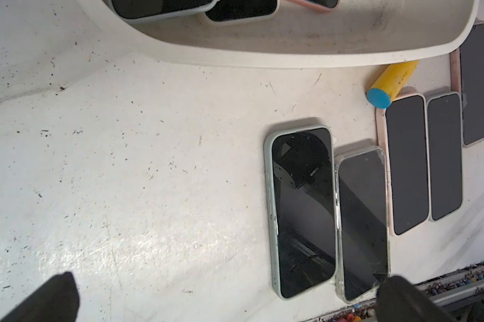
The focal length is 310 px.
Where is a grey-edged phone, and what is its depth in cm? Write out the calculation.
Position in the image: (444, 107)
Edge pixels: (443, 95), (446, 215)
Size in the image = sqrt((446 - 443)^2 + (215 - 95)^2) = 120 px
True size ≈ 14.9 cm
Depth = focal length * true size / size in the image = 310 * 14.9 / 120 = 38.5 cm
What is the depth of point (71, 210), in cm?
21.8
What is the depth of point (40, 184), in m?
0.208
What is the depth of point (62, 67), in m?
0.211
